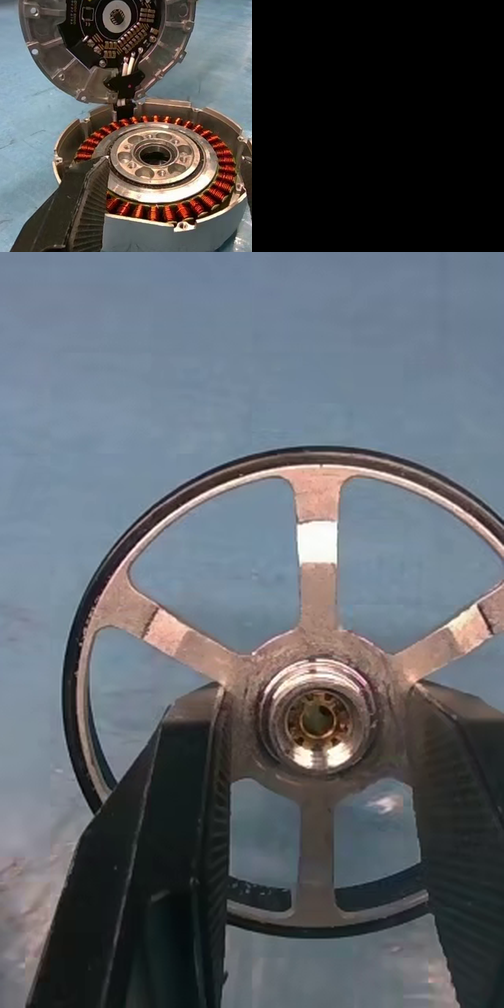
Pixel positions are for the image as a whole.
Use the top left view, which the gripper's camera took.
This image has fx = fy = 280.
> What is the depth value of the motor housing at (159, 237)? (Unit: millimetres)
It's 98 mm away.
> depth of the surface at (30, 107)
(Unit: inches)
Its depth is about 9.3 in.
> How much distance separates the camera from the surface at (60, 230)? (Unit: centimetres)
It's about 6.5 cm away.
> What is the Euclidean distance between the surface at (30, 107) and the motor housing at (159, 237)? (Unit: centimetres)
About 17.2 cm, straight-line.
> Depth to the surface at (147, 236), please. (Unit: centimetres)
It's roughly 9.9 cm from the lens.
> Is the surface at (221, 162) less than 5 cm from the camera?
No
